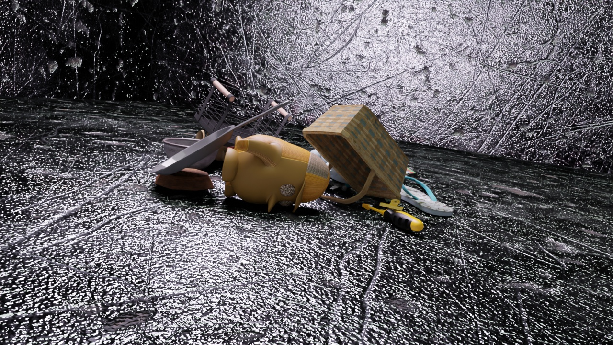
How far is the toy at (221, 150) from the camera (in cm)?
129.5
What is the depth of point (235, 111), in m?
1.193
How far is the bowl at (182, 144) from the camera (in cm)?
114.8
